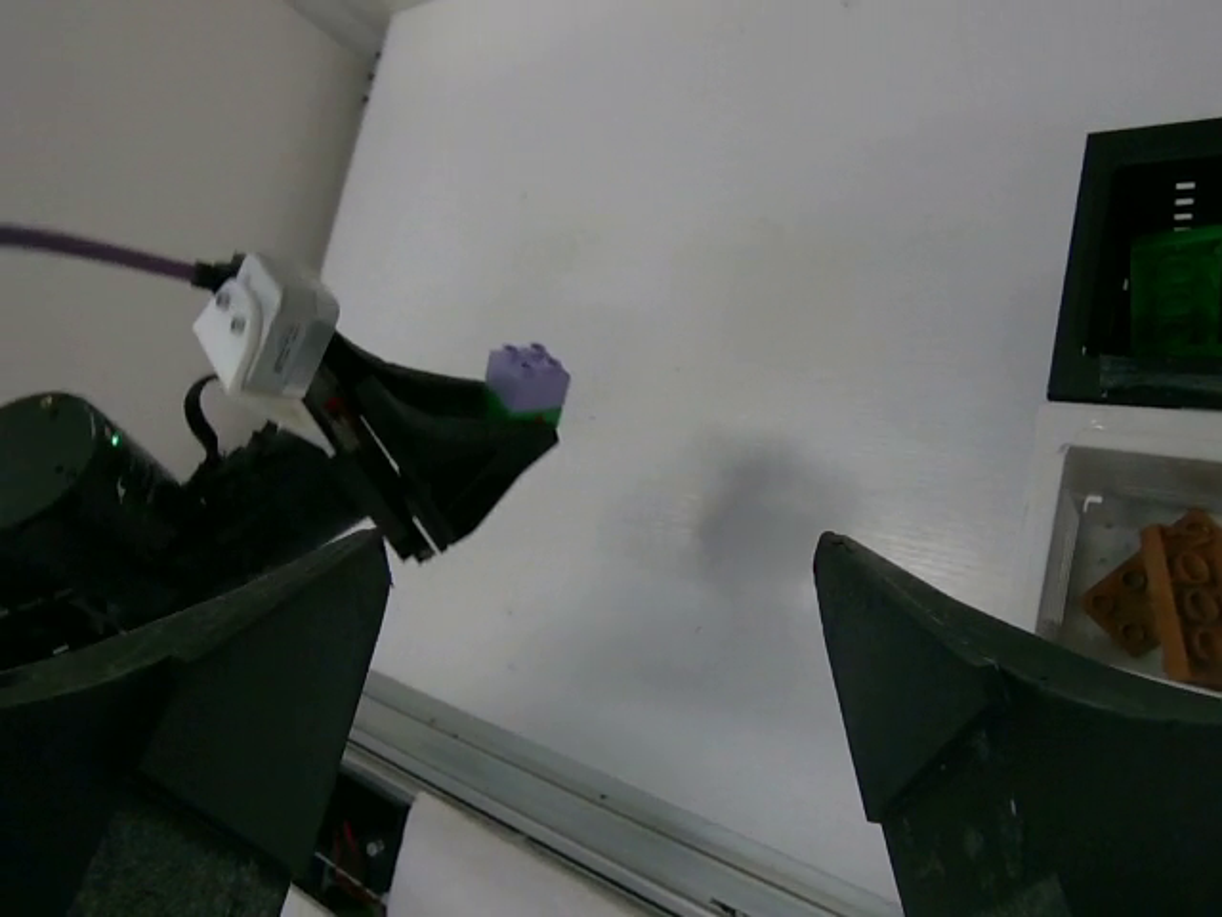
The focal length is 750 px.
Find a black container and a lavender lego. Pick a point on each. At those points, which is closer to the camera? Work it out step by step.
Black container: at (1152, 180), depth ≈ 28.0 cm
Lavender lego: at (527, 377), depth ≈ 38.9 cm
Depths: 28.0 < 38.9
Closer to the camera: black container
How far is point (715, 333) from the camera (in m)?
0.519
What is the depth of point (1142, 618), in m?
0.315
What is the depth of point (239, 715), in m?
0.094
